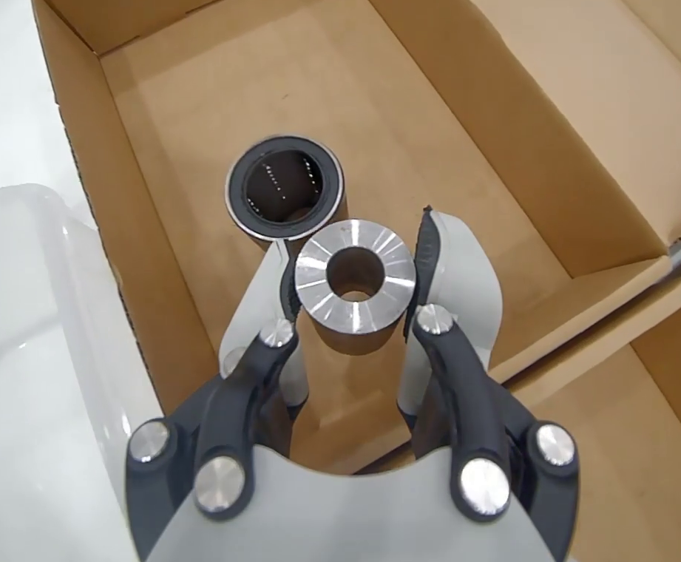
[INFO] the silver bushing at [317, 288] to the bearing at [276, 228] straight line: 47 mm.
[INFO] point [99, 140] to the box at [364, 109] straight line: 155 mm.
[INFO] point [61, 140] to point [101, 495] straight line: 229 mm.
[INFO] point [13, 393] to point [66, 224] straight line: 158 mm.
[INFO] point [600, 531] to point [602, 174] straight line: 180 mm.
[INFO] the box at [364, 109] observed depth: 222 mm.
[INFO] camera-to-bearing at [276, 228] distance: 143 mm.
[INFO] distance camera to the silver bushing at [317, 288]: 107 mm.
